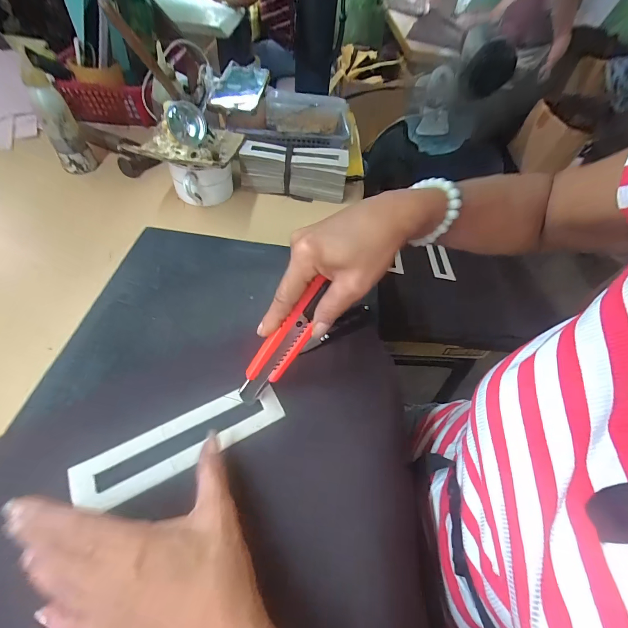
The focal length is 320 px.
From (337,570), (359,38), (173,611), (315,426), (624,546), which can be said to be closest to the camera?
(624,546)

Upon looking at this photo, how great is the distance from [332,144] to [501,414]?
489mm

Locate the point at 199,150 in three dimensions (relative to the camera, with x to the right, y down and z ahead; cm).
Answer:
(-14.2, -20.3, 39.6)

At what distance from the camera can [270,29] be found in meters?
1.522

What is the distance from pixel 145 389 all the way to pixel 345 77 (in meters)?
1.628

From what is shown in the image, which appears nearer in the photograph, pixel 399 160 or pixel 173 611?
pixel 173 611

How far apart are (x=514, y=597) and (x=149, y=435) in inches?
10.10

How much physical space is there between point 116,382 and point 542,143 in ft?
5.633

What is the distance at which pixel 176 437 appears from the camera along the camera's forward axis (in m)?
0.254

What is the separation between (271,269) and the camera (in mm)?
368

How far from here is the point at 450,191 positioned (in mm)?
240

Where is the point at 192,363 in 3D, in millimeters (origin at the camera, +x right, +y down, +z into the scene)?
(-113, 46, 297)

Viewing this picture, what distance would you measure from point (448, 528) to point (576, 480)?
0.577ft

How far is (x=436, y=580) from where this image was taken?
11.31 inches

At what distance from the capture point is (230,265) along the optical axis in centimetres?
36.7

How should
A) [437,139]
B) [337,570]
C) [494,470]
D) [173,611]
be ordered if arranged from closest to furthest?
[173,611], [494,470], [337,570], [437,139]

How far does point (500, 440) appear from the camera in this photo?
195mm

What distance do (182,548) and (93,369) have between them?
181mm

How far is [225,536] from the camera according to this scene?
184 millimetres

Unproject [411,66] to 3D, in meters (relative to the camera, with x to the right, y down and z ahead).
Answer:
(0.486, -1.230, 1.584)

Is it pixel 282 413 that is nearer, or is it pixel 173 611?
pixel 173 611

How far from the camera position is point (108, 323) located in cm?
31.2
